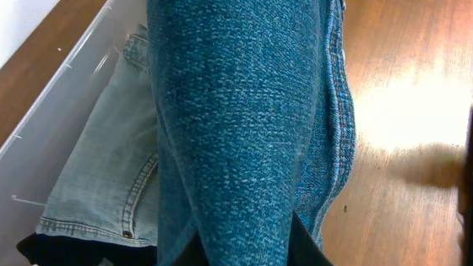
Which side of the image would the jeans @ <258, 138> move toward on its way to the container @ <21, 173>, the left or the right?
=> left
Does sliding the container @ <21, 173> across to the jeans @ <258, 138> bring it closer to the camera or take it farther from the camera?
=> closer
